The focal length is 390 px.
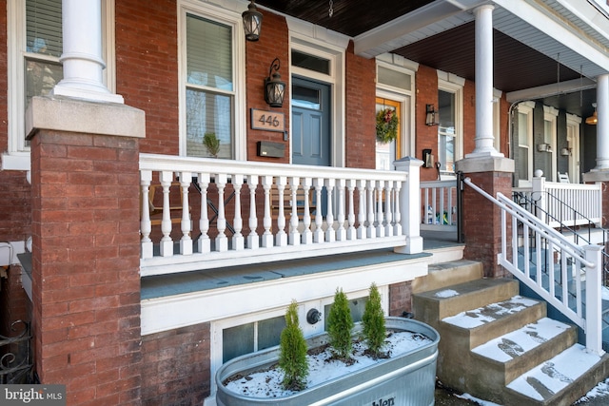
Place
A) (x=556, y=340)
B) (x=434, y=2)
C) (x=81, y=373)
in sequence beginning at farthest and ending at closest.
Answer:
1. (x=434, y=2)
2. (x=556, y=340)
3. (x=81, y=373)

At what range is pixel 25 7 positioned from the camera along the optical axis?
3621 mm

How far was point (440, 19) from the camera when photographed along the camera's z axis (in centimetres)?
493

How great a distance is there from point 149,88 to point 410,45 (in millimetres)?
4089

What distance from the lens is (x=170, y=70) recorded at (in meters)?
4.41

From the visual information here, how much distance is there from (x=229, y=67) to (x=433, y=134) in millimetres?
4144

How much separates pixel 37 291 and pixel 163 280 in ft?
2.64

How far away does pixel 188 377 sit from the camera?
2576 mm

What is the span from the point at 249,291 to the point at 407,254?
73.3 inches

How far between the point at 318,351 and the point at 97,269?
66.8 inches

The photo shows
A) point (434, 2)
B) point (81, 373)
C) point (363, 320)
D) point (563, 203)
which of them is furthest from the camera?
point (563, 203)

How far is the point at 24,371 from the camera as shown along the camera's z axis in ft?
7.98

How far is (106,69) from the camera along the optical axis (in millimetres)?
4008

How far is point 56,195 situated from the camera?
2.09m

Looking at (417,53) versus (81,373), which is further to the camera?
(417,53)

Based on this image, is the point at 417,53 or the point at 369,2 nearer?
the point at 369,2

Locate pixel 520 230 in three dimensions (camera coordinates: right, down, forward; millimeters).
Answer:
(3387, 434, 6113)

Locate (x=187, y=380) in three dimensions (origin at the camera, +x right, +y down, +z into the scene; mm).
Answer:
(-770, 1176, 2570)

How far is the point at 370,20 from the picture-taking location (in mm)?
5387

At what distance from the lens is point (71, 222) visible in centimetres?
213

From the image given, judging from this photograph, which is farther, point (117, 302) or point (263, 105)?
point (263, 105)

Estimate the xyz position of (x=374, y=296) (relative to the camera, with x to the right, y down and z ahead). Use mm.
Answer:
(539, 719, 3000)

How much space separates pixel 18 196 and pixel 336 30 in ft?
14.8
